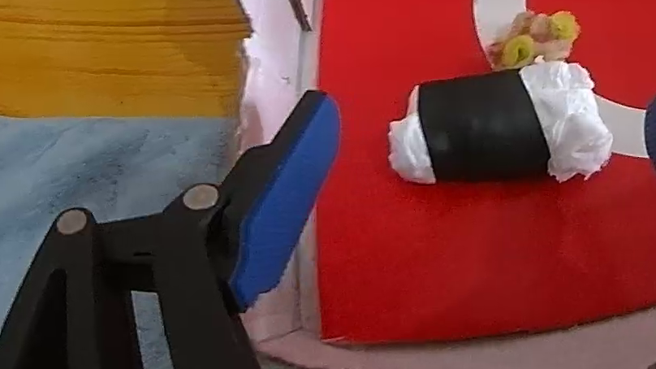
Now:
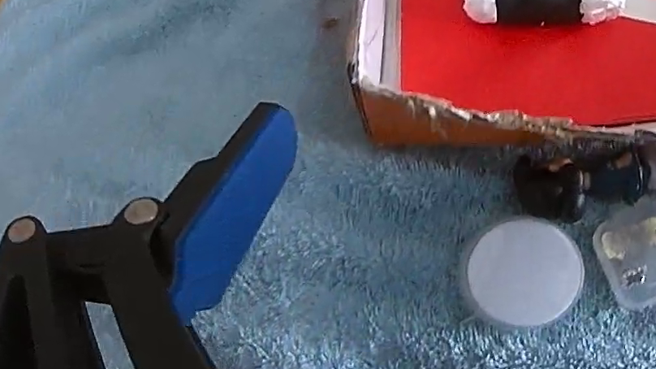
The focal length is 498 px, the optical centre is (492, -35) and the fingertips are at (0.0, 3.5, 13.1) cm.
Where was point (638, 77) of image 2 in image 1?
[625, 254]
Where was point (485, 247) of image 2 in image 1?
out of view
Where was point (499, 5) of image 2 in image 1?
[437, 166]
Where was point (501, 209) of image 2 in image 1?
out of view
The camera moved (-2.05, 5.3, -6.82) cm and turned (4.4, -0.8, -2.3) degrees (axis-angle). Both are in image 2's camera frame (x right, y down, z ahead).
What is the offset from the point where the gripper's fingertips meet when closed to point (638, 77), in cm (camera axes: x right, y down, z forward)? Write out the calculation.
In image 1: (625, 254)
Lens distortion: too large to triangulate
Depth ≈ 19.4 cm
Right of the camera ≈ 6.0 cm
Down from the camera ≈ 4.6 cm
From the fingertips = (right, down, depth) - fingertips = (6.0, 4.6, 19.4) - (0.0, 3.5, 13.1) = (6.0, 1.1, 6.3) cm
If I closed now, would that point be between the fingertips? no
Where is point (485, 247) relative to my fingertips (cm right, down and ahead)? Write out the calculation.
In image 1: out of view, so can't triangulate
Depth ≈ 13.8 cm
Right of the camera ≈ -0.2 cm
Down from the camera ≈ 8.8 cm
From the fingertips = (right, down, depth) - fingertips = (-0.2, 8.8, 13.8) - (0.0, 3.5, 13.1) = (-0.2, 5.3, 0.7) cm
If I closed now, would that point be between the fingertips? no
